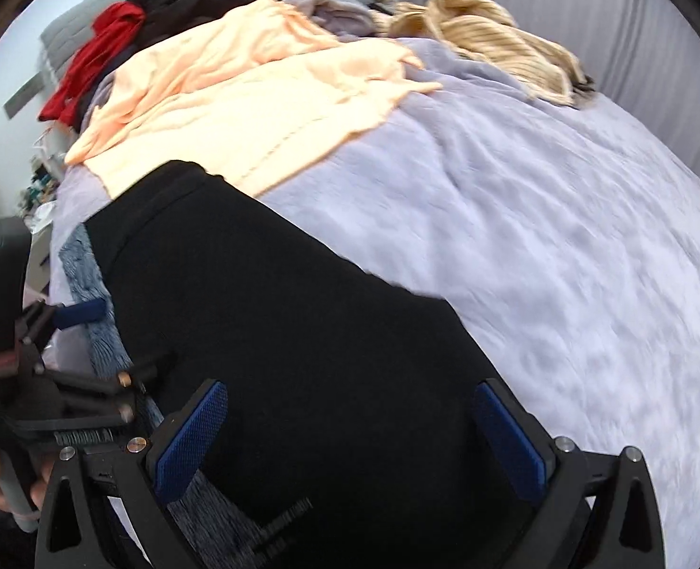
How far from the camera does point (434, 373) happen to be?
138 millimetres

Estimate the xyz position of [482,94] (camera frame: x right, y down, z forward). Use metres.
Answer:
(0.214, -0.310, 0.363)

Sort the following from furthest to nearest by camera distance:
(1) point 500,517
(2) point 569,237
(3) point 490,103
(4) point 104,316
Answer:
1. (3) point 490,103
2. (2) point 569,237
3. (4) point 104,316
4. (1) point 500,517

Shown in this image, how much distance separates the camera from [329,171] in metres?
0.261

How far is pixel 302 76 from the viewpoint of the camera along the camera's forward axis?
0.411 meters

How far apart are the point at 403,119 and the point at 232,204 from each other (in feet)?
0.806

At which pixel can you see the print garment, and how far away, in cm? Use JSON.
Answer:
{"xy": [101, 339], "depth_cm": 14.6}

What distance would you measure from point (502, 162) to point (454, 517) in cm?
32.8

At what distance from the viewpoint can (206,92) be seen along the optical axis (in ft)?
1.272

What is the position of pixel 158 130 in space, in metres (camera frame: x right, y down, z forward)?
(-0.309, -0.254, 0.348)

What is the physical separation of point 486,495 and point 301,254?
0.173 metres

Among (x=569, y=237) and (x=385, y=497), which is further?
(x=569, y=237)

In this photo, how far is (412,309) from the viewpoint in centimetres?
15.8

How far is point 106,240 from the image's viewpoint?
19.1 cm

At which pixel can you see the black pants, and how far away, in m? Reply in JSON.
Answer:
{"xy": [309, 330], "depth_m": 0.153}

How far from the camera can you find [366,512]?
0.104 meters

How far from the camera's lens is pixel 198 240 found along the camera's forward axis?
0.609 ft

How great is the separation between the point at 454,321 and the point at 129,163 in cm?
42.6
